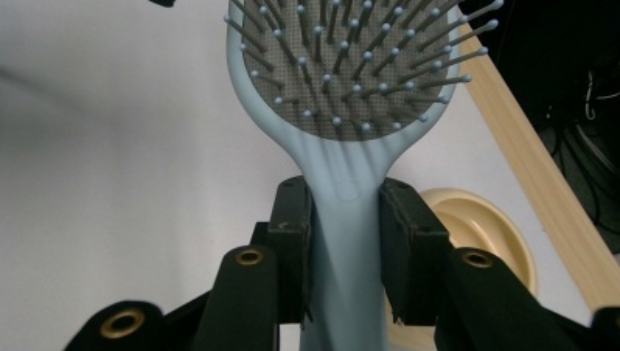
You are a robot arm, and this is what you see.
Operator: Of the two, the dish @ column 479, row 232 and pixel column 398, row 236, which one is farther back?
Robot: The dish @ column 479, row 232.
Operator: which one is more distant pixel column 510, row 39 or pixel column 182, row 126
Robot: Pixel column 510, row 39.
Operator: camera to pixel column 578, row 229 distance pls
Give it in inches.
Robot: Approximately 15.2 in.
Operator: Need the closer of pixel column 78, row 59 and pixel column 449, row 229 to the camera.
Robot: Pixel column 449, row 229.
